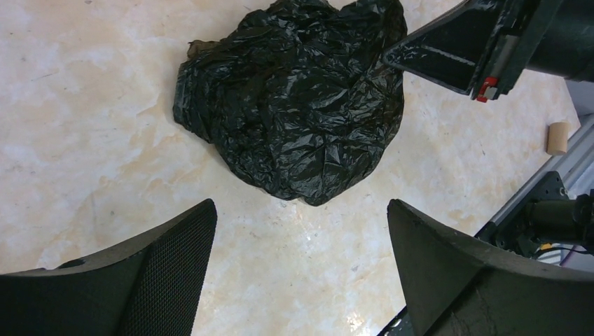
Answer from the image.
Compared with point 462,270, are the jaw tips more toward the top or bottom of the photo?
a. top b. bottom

a

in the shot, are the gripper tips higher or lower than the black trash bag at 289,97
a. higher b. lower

b

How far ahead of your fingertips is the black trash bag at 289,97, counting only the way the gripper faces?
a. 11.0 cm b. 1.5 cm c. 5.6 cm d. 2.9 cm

a

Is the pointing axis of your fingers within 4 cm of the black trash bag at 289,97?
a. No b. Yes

b

